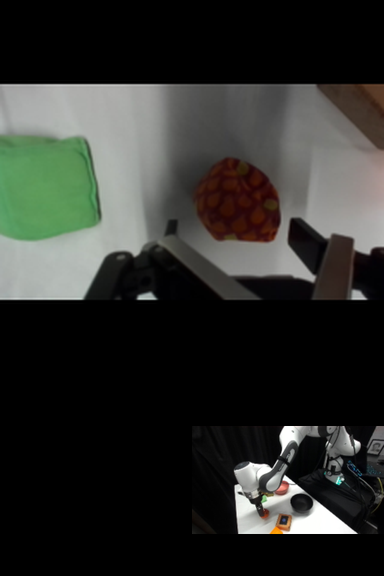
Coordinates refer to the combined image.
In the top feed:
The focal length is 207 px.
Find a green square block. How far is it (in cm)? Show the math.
Pixel: (47, 187)
Opposite edges: (50, 138), (50, 237)
Apparent size = 237 - 138 = 99 px
Physical size ~ 8.4 cm
Depth = focal length * physical size / apparent size = 207 * 8.4 / 99 = 17.6 cm
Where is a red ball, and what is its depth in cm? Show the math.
Pixel: (237, 199)
Opposite edges: (194, 199), (278, 199)
Apparent size = 278 - 194 = 84 px
Physical size ~ 6.5 cm
Depth = focal length * physical size / apparent size = 207 * 6.5 / 84 = 16.0 cm
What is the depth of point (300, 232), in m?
0.13
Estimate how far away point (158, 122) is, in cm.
18.2
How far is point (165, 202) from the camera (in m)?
0.20
